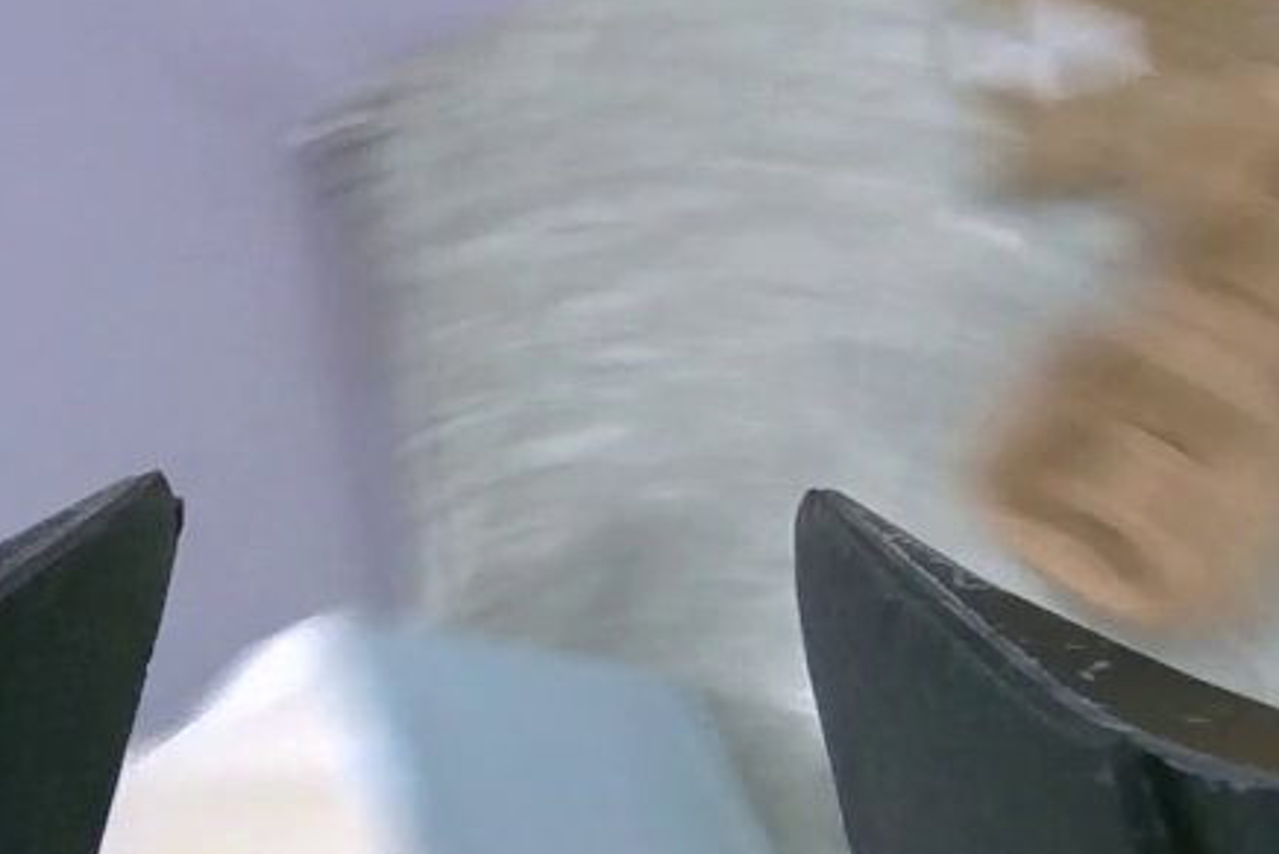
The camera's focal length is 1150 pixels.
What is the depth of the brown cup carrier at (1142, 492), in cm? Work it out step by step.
Physical size ≈ 10.5 cm
Edges: (1074, 595), (1234, 356)
Size in the image = √((1234 − 1074)² + (595 − 356)²) = 288 px
Depth = focal length × physical size / size in the image = 1150 × 10.5 / 288 = 41.9 cm
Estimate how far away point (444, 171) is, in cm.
72.1
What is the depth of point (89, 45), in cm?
61.2
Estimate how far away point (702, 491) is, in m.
0.571
